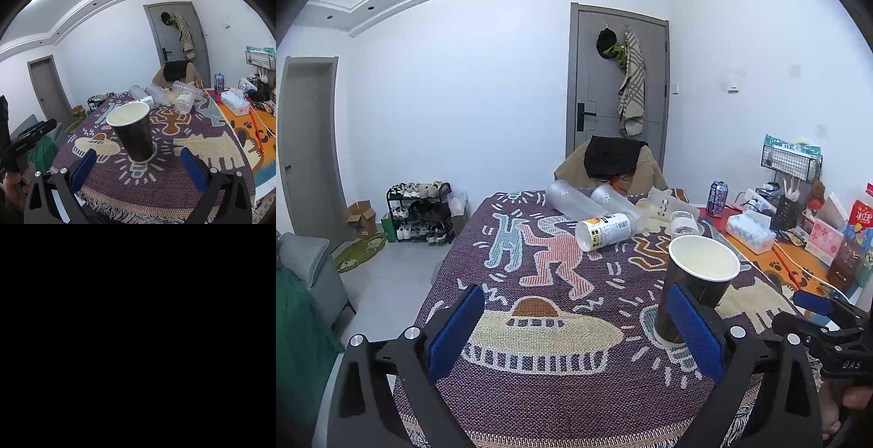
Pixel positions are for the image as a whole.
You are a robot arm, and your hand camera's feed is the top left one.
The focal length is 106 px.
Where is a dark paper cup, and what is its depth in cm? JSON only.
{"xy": [132, 133], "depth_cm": 18.5}
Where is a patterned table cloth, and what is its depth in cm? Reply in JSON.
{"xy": [198, 146], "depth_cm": 24.0}
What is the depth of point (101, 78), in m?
2.011
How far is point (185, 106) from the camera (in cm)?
36.3
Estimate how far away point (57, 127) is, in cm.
131.0
